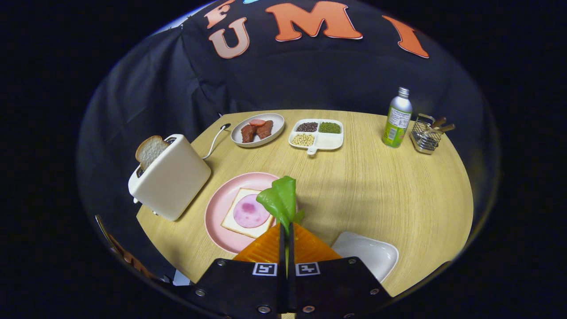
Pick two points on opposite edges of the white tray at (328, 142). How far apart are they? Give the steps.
Real span: about 16.7 cm
Opposite edges: (289, 136), (343, 136)
Span in pixels = 343 - 289 = 54 px
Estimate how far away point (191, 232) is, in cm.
27.6
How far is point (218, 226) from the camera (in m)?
0.261
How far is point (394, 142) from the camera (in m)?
0.330
